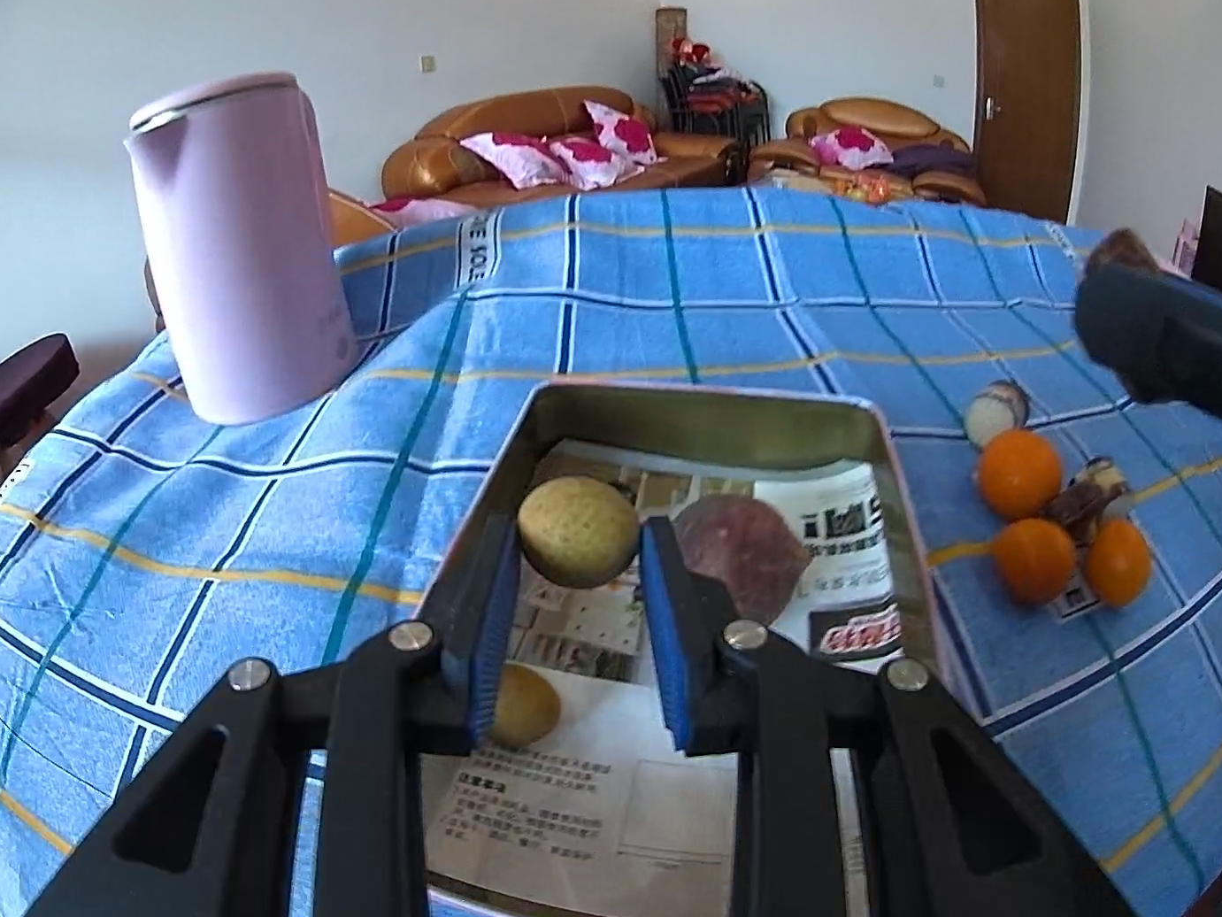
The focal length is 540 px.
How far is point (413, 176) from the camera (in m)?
2.195
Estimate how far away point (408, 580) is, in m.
0.203
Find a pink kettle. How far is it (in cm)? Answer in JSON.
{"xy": [227, 165], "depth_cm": 23.9}
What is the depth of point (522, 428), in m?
0.215
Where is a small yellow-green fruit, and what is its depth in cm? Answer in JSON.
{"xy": [576, 524], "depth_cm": 11.2}
